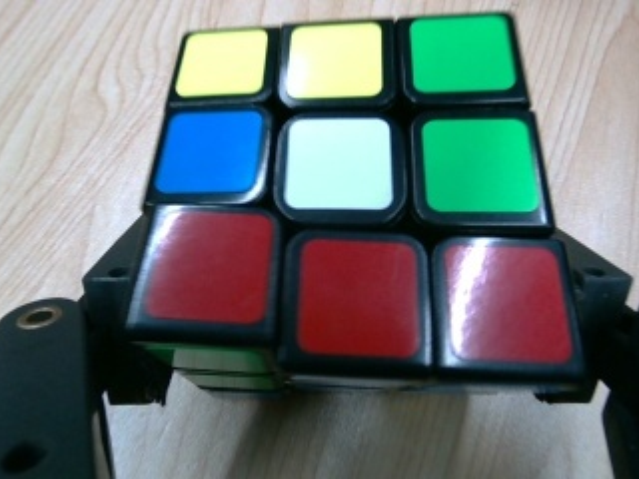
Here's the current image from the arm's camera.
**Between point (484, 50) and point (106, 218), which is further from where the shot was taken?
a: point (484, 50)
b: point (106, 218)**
b

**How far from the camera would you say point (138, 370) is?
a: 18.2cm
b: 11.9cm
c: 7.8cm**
c

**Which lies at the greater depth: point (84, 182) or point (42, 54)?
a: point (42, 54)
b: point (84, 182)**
a

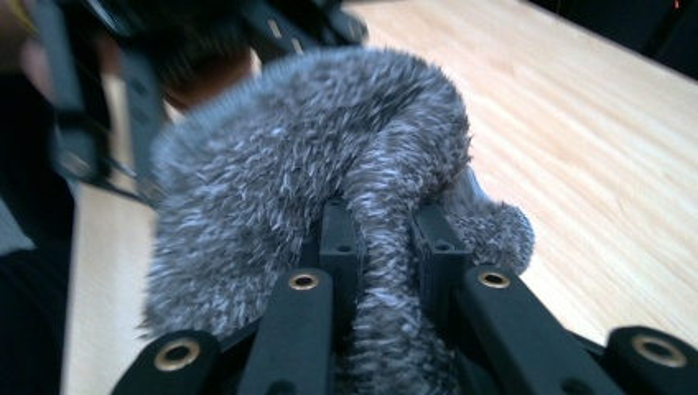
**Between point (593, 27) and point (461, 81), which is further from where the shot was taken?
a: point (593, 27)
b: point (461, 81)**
a

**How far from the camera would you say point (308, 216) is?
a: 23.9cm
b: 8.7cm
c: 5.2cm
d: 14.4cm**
b

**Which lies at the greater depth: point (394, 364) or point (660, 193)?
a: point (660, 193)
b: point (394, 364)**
a

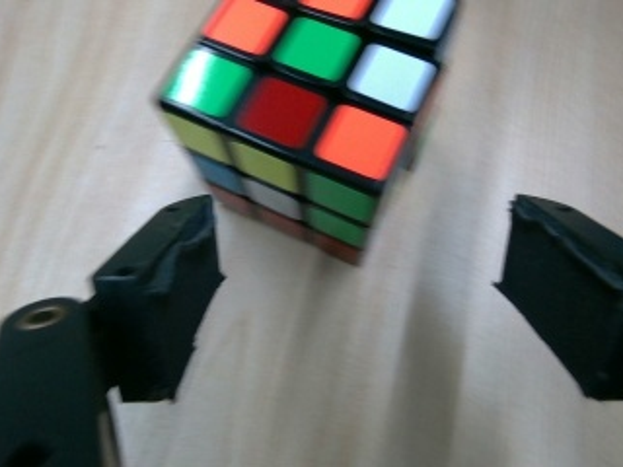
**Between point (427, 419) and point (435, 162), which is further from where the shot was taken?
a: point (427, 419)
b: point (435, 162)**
b

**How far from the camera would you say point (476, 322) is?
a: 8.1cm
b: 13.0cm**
b

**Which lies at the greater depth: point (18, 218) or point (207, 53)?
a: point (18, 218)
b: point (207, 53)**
a

